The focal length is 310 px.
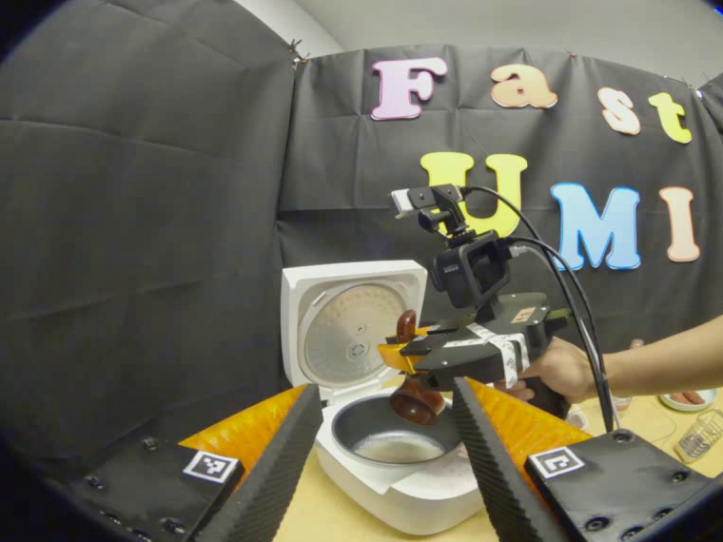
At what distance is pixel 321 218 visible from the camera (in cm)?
102.8

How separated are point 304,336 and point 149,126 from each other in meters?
0.706

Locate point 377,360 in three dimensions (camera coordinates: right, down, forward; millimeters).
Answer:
(27, 187, 531)

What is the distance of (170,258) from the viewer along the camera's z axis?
675 millimetres

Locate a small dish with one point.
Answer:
[688, 398]

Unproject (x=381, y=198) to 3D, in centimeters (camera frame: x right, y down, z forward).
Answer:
(6.3, -27.4, 97.9)

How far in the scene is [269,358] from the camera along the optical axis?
0.986 meters

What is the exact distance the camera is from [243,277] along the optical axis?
90.1cm

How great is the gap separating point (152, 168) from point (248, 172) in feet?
1.164

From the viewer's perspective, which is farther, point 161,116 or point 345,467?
point 161,116

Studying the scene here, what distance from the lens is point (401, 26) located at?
166.0 cm

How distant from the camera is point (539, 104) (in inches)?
31.19

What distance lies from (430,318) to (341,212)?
498mm

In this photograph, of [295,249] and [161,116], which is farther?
[295,249]

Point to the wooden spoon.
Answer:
(417, 398)

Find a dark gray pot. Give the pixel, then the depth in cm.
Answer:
(395, 435), 50.7 cm

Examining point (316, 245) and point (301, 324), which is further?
point (316, 245)

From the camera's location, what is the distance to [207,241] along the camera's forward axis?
2.565 feet

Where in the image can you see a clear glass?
[702,435]

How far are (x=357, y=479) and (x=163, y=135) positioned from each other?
36.50 inches

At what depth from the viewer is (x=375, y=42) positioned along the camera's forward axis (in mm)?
1940
